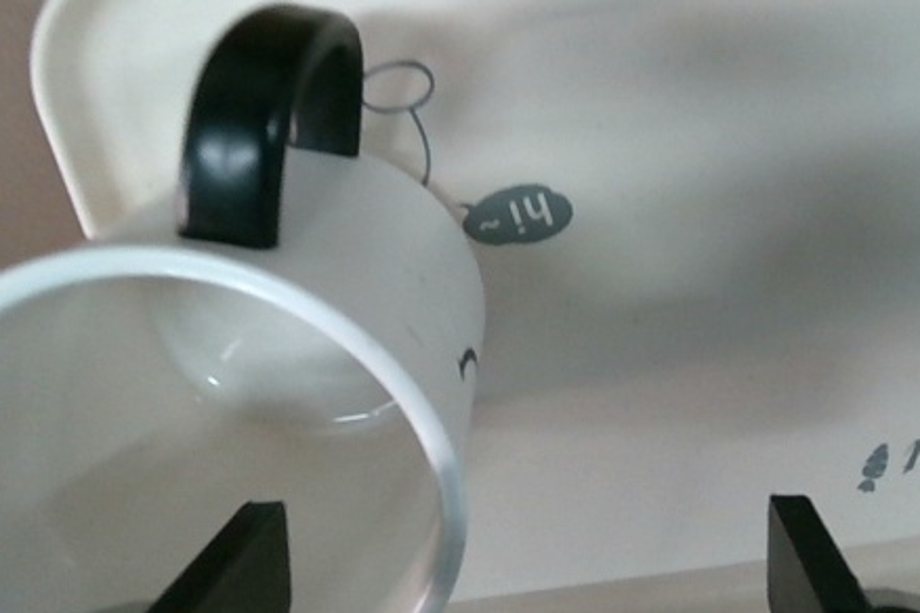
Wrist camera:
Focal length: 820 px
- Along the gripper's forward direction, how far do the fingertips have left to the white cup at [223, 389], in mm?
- Close to 48 mm.
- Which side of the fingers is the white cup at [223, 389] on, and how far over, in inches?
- Best guess: 3.3 in to the left.
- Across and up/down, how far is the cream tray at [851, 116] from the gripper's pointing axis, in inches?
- To line the gripper up with the cream tray at [851, 116] in its own frame, it should move 3.1 in to the right and 3.2 in up.
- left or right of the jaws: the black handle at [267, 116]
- Left!
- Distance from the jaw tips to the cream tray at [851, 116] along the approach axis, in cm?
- The cream tray at [851, 116] is 5.4 cm ahead.
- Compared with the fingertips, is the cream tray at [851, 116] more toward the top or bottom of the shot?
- The cream tray at [851, 116] is closer to the top edge than the fingertips.
